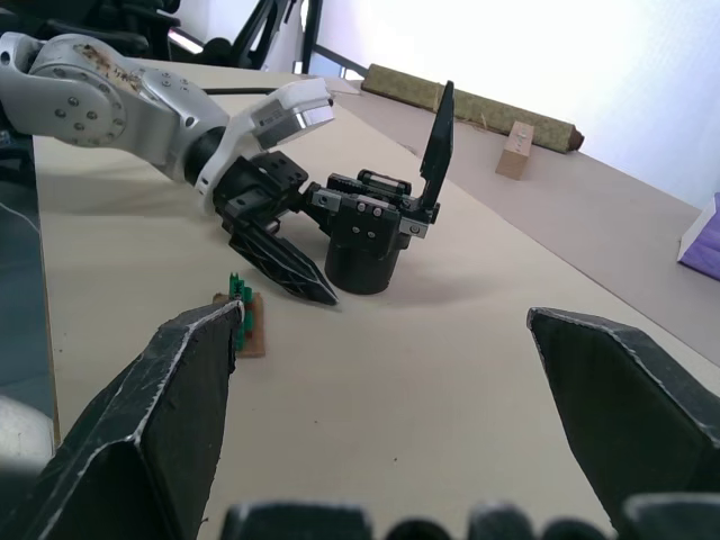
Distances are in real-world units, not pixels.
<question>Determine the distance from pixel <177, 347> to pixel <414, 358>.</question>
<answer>About 195 mm</answer>
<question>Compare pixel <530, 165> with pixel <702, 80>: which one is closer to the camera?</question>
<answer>Pixel <530, 165></answer>
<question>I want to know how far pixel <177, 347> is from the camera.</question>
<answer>About 71 mm</answer>
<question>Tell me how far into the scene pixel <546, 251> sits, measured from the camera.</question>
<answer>About 409 mm</answer>
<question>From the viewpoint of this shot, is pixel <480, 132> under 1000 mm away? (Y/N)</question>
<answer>Y</answer>
